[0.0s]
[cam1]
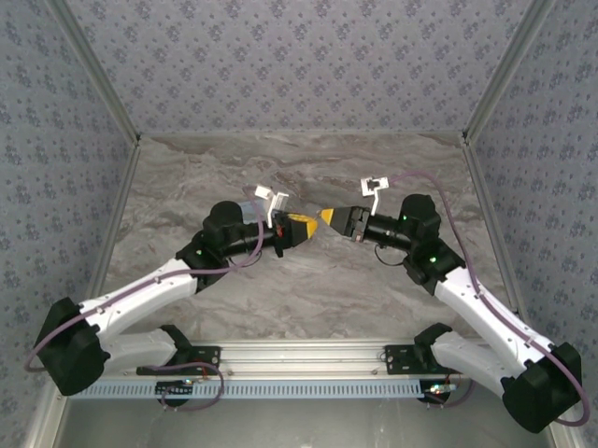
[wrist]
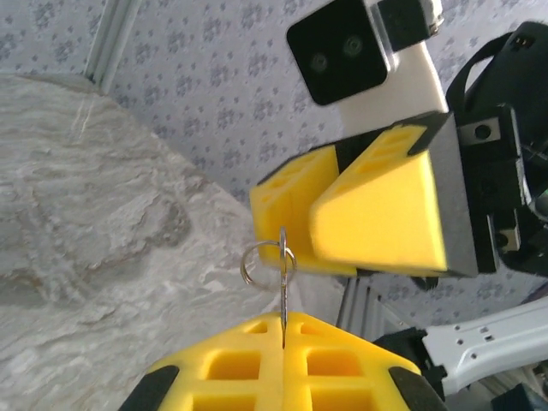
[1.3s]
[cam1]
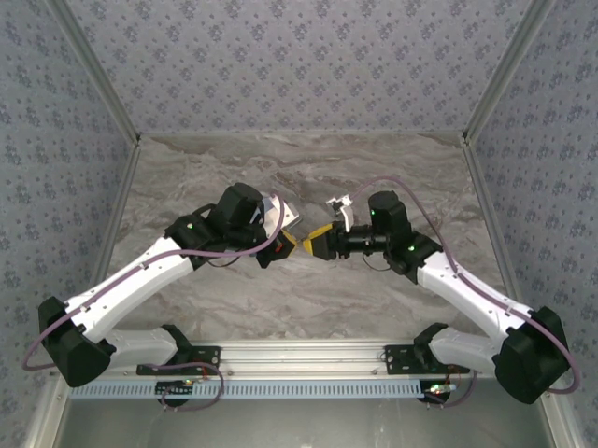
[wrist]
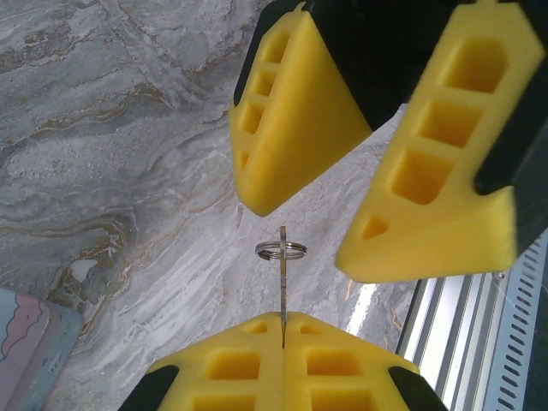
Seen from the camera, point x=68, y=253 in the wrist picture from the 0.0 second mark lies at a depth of 39.1 cm.
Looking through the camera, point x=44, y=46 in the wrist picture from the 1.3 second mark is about 36.6 cm away.
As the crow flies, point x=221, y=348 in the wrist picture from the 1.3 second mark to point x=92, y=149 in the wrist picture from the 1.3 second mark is 32.8 cm.
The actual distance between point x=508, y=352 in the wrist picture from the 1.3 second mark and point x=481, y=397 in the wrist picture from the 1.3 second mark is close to 5.8 cm.
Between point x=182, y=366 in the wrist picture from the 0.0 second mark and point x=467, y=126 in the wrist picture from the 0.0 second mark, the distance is 13.8 cm.
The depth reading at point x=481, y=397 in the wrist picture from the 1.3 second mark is 32.1 cm.
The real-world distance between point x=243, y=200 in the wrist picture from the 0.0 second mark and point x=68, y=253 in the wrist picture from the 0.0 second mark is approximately 41.8 cm.
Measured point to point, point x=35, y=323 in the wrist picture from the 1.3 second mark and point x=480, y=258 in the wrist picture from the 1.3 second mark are 24.9 cm apart.
